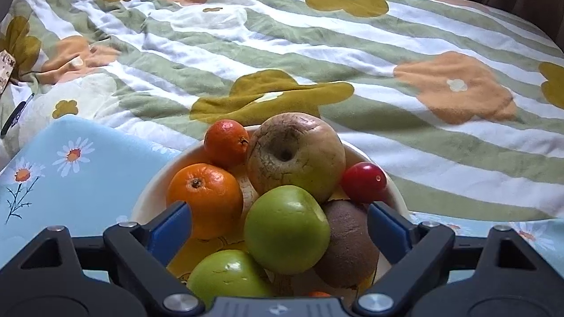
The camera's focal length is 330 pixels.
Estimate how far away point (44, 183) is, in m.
0.28
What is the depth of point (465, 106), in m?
0.58
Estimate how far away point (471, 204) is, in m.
0.44
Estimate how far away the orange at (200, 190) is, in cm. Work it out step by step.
Actual size ~ 5.7 cm
Endpoints: (183, 168), (231, 231)
Size in the image = sqrt((231 - 183)**2 + (231 - 168)**2) = 79 px
Depth = focal length * actual size / size in the image = 330 * 5.7 / 79 = 23.8 cm
